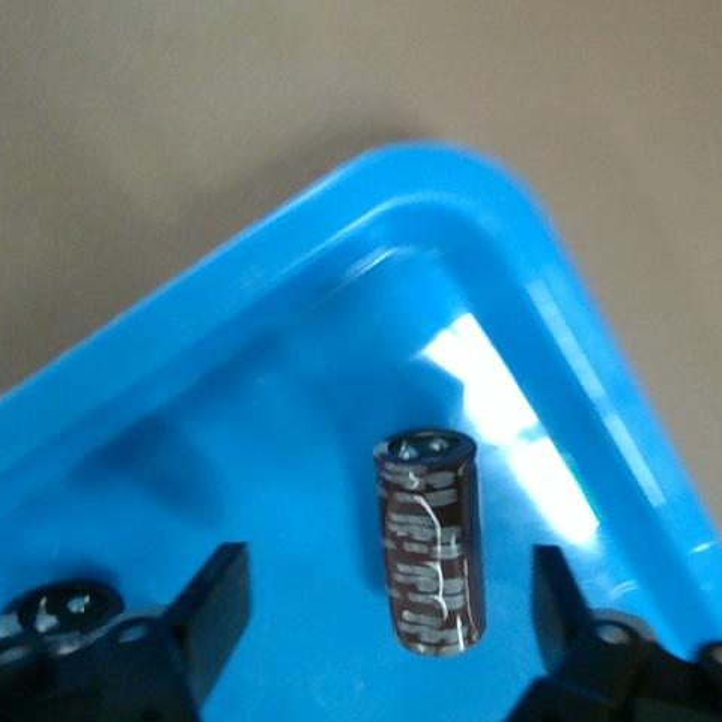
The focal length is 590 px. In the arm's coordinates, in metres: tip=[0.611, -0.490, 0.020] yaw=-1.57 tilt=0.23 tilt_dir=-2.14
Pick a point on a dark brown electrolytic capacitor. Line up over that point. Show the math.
Dark brown electrolytic capacitor: pixel (429, 542)
Spot straight below the gripper: (389, 587)
Gap right in the image ≈ 0.010 m
Gap up in the image ≈ 0.018 m
Image right, in the arm's axes = (cos(yaw), sin(yaw)) = (cos(-1.57), sin(-1.57)) = (0.001, -1.000)
Image up, in the arm's axes = (-sin(yaw), cos(yaw)) = (1.000, 0.001)
Move = gap right × image right + gap up × image up = 0.010 × (0.001, -1.000) + 0.018 × (1.000, 0.001) = (0.018, -0.010) m
Target = tip + move = (0.611, -0.490) + (0.018, -0.010) = (0.629, -0.500) m
Length of the move = √(0.018² + (-0.010)²) = 0.021 m
Lined up before the move (within 0.02 m)? 0.021 ≥ 0.02, so no
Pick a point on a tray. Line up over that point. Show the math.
Tray: pixel (241, 378)
Spot straight below the gripper: (389, 587)
Gap right in the image ≈ -0.037 m
Gap up in the image ≈ 0.059 m
Image right, in the arm's axes = (cos(yaw), sin(yaw)) = (cos(-1.57), sin(-1.57)) = (0.001, -1.000)
Image up, in the arm's axes = (-sin(yaw), cos(yaw)) = (1.000, 0.001)
Move = gap right × image right + gap up × image up = -0.037 × (0.001, -1.000) + 0.059 × (1.000, 0.001) = (0.059, 0.037) m
Target = tip + move = (0.611, -0.490) + (0.059, 0.037) = (0.670, -0.453) m
Length of the move = √(0.059² + 0.037²) = 0.070 m
Lined up before the move (within 0.02 m)? 0.070 ≥ 0.02, so no
